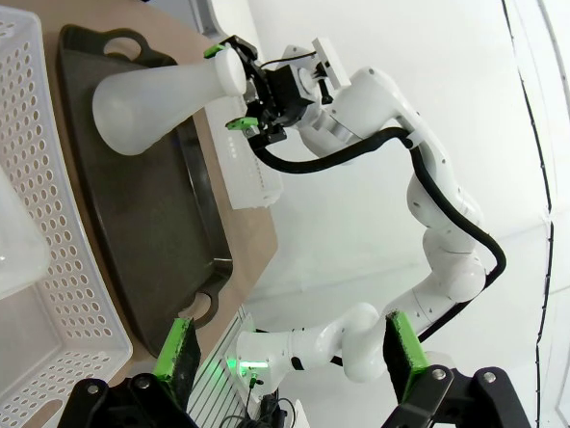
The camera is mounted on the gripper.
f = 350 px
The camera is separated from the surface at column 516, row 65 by 145.4 cm.
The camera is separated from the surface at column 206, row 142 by 66.9 cm.
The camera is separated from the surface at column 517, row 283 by 181.5 cm.
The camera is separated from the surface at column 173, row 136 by 54.1 cm.
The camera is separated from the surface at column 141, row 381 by 9.1 cm.
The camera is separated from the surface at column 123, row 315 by 34.5 cm.
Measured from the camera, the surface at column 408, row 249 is 181.9 cm away.
